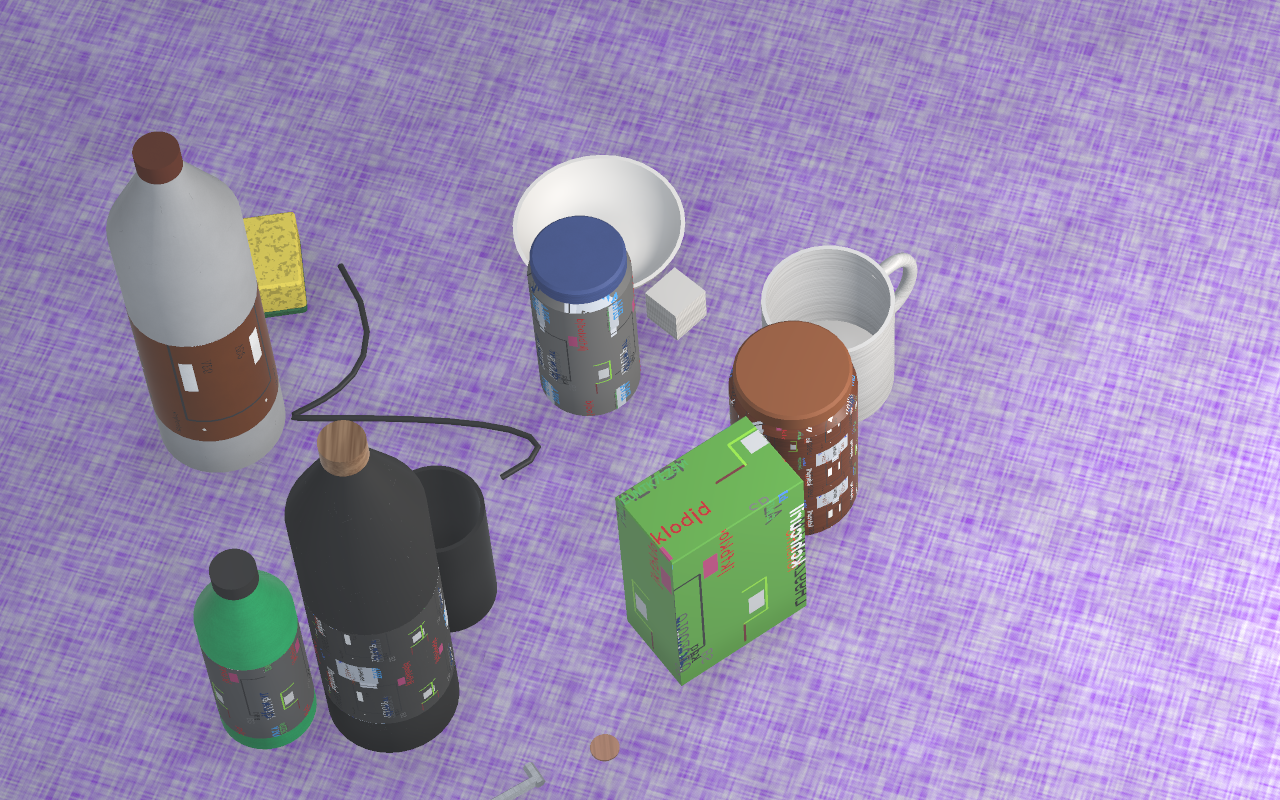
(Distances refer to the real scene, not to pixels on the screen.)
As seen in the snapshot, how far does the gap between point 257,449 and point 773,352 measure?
1.252ft

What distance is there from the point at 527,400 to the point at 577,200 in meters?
0.168

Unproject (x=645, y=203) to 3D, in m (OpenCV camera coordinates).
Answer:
(0.004, -0.140, 2.849)

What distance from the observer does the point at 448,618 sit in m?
2.660

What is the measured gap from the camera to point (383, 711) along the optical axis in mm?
2581

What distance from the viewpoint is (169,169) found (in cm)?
251.5

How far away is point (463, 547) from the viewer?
2596 mm

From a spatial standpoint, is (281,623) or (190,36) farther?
(190,36)

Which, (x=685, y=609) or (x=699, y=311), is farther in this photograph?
(x=699, y=311)

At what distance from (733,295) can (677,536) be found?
0.334 meters

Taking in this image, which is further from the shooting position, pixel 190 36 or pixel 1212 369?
pixel 190 36

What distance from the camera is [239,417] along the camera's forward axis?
270.7 cm

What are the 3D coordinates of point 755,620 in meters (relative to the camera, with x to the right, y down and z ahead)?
(0.076, 0.146, 2.642)

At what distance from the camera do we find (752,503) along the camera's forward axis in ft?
8.316

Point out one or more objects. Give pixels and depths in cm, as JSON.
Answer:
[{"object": "coin", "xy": [604, 747], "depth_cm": 262.0}, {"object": "bottle", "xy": [195, 310], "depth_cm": 259.2}]

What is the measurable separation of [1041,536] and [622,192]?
404 mm

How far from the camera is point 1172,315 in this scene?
2.788 m

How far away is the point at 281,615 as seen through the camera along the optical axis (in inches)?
99.80
